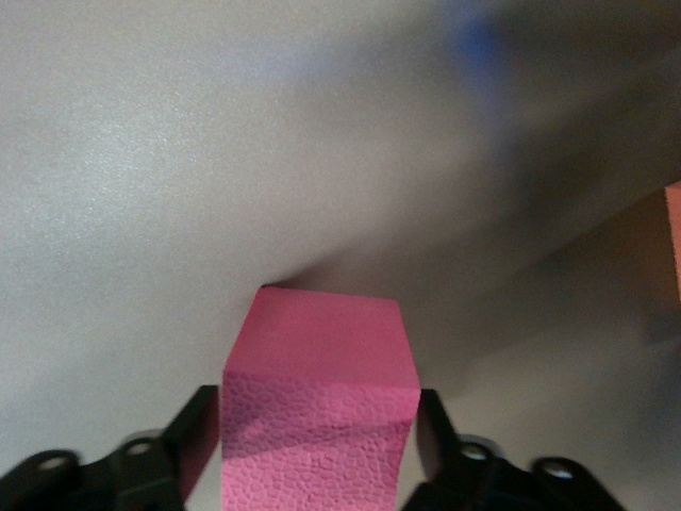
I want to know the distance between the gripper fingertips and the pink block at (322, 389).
50 millimetres
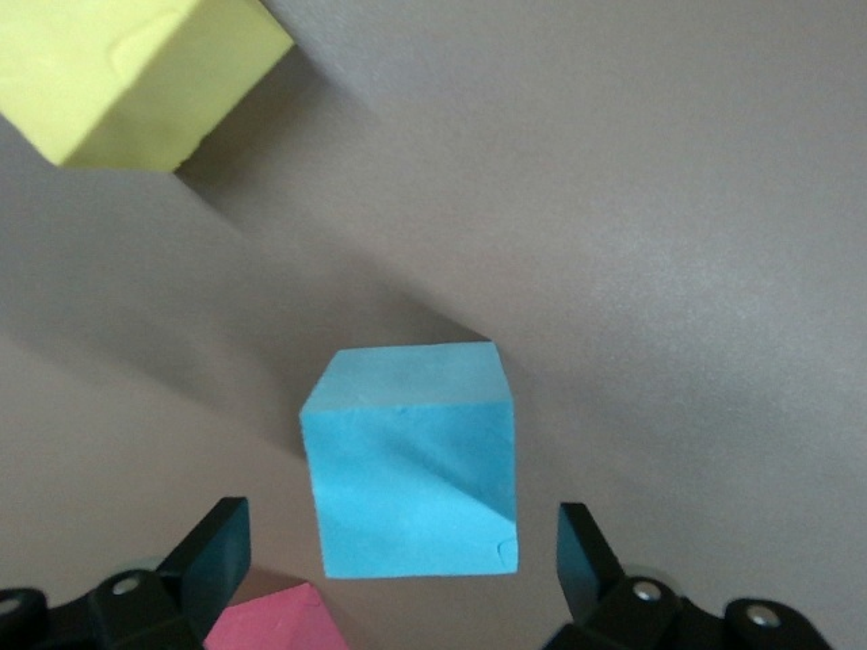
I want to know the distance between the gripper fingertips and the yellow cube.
145 millimetres
